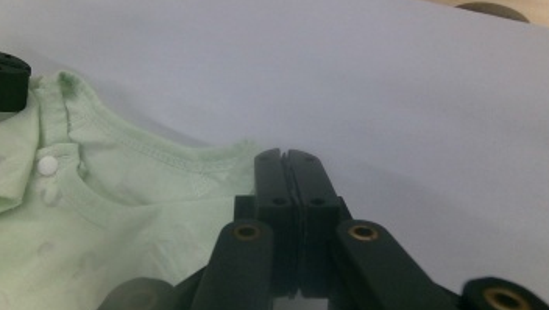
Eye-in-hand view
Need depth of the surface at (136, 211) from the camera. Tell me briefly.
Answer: About 5.0 in from the camera.
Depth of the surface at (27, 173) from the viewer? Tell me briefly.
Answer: Roughly 5.6 in.
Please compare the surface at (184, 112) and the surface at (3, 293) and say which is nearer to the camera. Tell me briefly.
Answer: Closer: the surface at (3, 293)
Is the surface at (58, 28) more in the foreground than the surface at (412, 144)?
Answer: no
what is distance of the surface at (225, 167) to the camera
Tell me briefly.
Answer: Around 5.7 in.
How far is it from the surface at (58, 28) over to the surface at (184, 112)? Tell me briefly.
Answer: Around 5.4 in, point to point.
